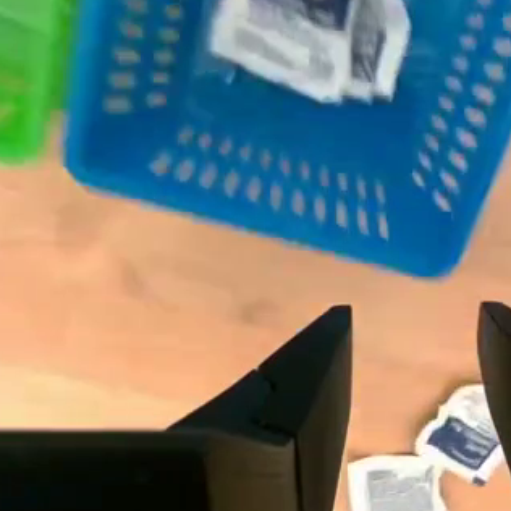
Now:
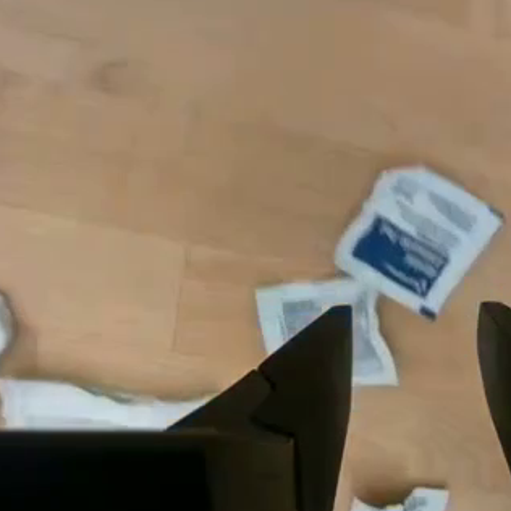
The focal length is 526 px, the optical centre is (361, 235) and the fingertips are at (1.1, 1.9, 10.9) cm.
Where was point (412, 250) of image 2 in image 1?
[473, 439]
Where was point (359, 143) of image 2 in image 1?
[443, 366]
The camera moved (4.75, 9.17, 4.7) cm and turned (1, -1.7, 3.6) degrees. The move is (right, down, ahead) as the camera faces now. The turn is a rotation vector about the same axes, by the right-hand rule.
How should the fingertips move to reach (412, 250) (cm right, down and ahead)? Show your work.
In image 1: (473, 439)
Lens distortion: small
Corrected for the turn = (473, 439) rotated by (-1, 1.7, -3.6) degrees = (503, 443)
Disparity in y = 443 − 250 = 193 px
Pixels from centre = 443 − 235 = 208 px
Depth = (focal length × move down − pixels from centre × move ahead) ÷ disparity = (526 × 9.17 − 208 × 4.7) ÷ 193 = (4823.42 − 977.6) ÷ 193 = 3845.82 ÷ 193 = 19.9 cm
Right of the camera = (x − centre x) × depth ÷ focal length = (412 − 361) × 19.9 ÷ 526 = 1.9 cm
Down from the camera = (y − centre y) × depth ÷ focal length = (250 − 235) × 19.9 ÷ 526 = 0.6 cm
Offset = (right, down, depth) − fingertips = (1.9, 0.6, 19.9) − (1.1, 1.9, 10.9) = (0.8, -1.3, 9.0) cm
Between the fingers? no
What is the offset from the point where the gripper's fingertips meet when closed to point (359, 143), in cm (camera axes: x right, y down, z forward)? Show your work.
In image 1: (443, 366)
Lens distortion: small
Corrected for the turn = (443, 366) rotated by (-1, 1.7, -3.6) degrees = (468, 371)
Disparity in y = 371 − 143 = 228 px
Pixels from centre = 371 − 235 = 136 px
Depth = (focal length × move down − pixels from centre × move ahead) ÷ disparity = (526 × 9.17 − 136 × 4.7) ÷ 228 = (4823.42 − 639.2) ÷ 228 = 4184.22 ÷ 228 = 18.4 cm
Right of the camera = (x − centre x) × depth ÷ focal length = (359 − 361) × 18.4 ÷ 526 = -0.1 cm
Down from the camera = (y − centre y) × depth ÷ focal length = (143 − 235) × 18.4 ÷ 526 = -3.2 cm
Offset = (right, down, depth) − fingertips = (-0.1, -3.2, 18.4) − (1.1, 1.9, 10.9) = (-1.2, -5.1, 7.5) cm
Between the fingers? no
